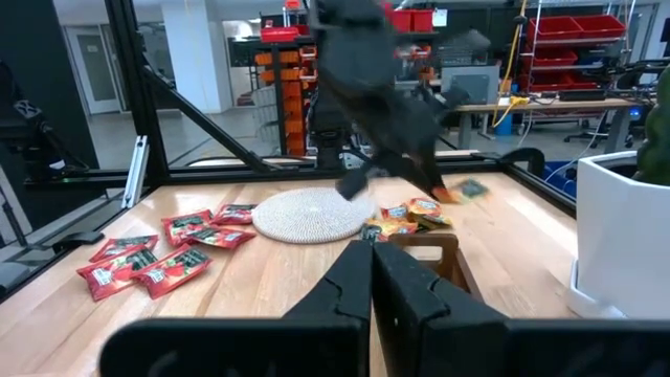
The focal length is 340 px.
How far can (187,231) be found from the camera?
0.48 m

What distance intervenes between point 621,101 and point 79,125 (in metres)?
3.94

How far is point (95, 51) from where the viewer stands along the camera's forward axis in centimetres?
396.9

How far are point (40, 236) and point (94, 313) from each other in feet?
8.34

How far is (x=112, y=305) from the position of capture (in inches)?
13.95

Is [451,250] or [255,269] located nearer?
[451,250]

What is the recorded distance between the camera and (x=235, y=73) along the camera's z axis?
4.52 meters

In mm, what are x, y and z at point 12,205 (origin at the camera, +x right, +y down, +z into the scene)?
(-2002, 95, 2075)

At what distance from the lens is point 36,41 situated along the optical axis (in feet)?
7.45

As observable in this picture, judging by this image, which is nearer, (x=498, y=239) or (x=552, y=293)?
(x=552, y=293)

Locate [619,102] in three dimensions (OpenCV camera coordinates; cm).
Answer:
(192.5, -60.3, 230.3)

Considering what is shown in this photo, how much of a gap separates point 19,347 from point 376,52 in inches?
16.14

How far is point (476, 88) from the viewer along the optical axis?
2.14 m

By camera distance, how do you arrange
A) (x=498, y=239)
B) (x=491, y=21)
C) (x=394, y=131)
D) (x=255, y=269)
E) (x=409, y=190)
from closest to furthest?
(x=394, y=131) < (x=255, y=269) < (x=498, y=239) < (x=409, y=190) < (x=491, y=21)

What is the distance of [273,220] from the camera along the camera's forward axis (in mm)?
528

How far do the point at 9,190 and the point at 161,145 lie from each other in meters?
2.13

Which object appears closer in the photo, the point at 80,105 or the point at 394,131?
the point at 394,131

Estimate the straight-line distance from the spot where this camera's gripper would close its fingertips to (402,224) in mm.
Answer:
386

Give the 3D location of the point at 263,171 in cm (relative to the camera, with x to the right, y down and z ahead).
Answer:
(-15.9, -4.1, 73.3)

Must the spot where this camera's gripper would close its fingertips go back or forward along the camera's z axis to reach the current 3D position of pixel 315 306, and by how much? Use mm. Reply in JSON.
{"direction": "back", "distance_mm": 46}

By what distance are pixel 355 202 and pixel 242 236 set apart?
197 millimetres

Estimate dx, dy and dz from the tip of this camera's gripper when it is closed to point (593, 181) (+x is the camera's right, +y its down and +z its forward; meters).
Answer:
(0.207, -0.026, 0.179)

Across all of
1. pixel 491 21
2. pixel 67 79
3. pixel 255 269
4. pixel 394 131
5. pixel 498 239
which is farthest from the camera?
pixel 491 21

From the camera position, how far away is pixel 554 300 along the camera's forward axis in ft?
1.12

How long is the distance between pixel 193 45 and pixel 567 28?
431.3 cm

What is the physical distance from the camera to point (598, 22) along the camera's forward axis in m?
3.35

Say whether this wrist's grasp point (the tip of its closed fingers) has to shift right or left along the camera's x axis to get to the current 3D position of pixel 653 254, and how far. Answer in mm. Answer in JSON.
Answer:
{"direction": "right", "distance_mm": 224}
